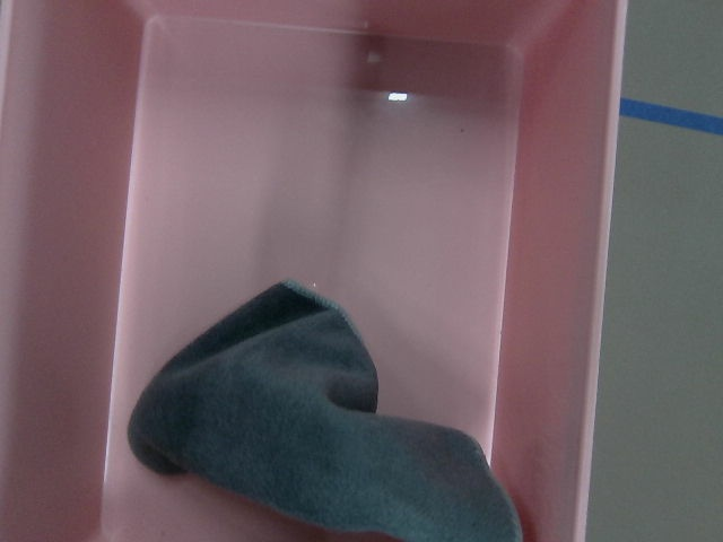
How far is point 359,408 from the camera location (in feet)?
0.913

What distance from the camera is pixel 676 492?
30.7 cm

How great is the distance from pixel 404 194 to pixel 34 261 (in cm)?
19.0

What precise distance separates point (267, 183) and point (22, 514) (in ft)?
0.655

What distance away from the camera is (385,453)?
0.229 m

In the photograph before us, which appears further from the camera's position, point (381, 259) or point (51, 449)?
point (381, 259)

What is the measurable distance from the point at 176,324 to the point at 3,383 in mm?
97

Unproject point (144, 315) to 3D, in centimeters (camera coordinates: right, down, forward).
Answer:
(-12.7, 2.7, 30.3)

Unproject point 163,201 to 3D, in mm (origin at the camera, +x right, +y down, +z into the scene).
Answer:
(-116, -39, 304)

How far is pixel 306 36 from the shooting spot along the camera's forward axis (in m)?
0.304

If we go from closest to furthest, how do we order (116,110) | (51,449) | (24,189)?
(24,189), (51,449), (116,110)

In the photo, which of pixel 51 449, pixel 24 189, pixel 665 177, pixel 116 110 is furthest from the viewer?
pixel 665 177

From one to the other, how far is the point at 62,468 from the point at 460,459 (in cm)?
19.7

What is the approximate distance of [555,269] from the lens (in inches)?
9.62

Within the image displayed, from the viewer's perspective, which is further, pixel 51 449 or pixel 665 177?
pixel 665 177

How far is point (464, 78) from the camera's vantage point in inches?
12.03

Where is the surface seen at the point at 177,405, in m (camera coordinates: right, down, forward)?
(-0.095, 0.070, 0.267)

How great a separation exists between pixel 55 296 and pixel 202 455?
0.103m

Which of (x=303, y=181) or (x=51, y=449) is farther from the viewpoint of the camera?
(x=303, y=181)

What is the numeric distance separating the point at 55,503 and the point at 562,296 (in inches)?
10.29

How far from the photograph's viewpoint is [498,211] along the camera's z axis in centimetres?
30.6

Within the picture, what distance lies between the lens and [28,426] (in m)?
0.232

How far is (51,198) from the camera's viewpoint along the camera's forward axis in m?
0.239
